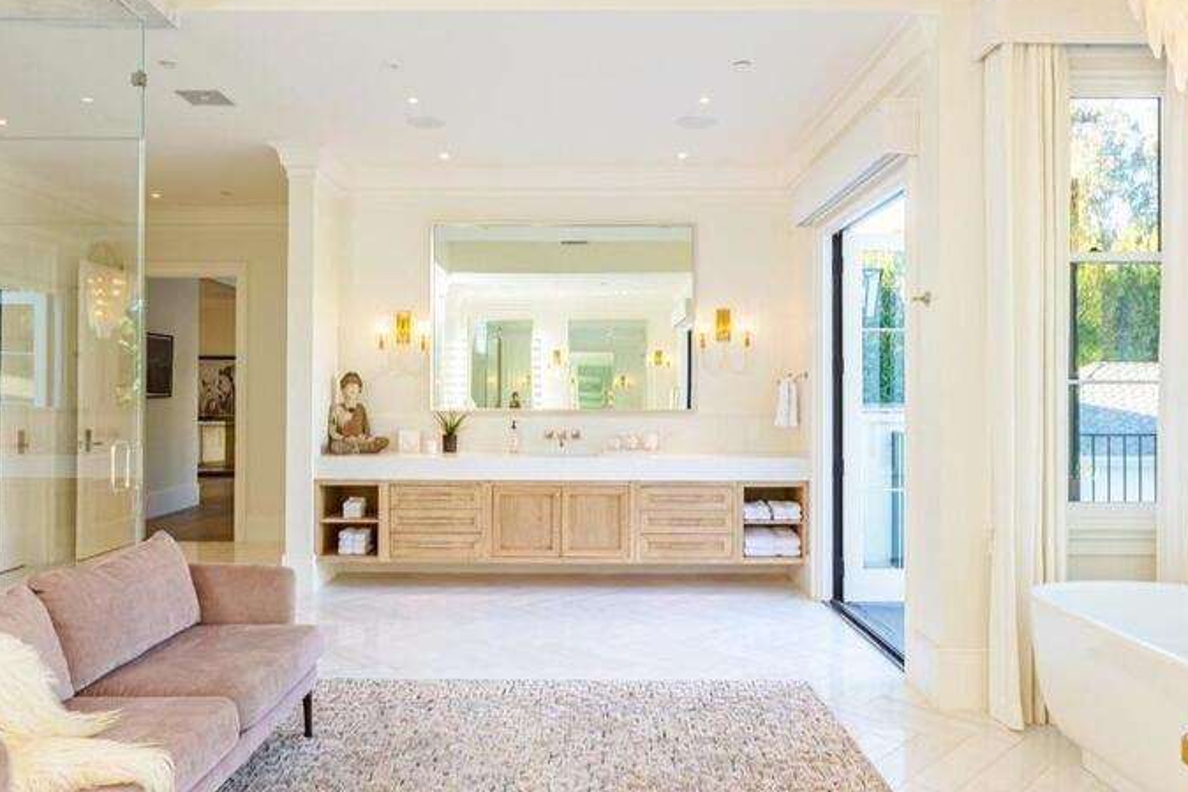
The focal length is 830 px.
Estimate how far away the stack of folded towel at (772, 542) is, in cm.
547.7
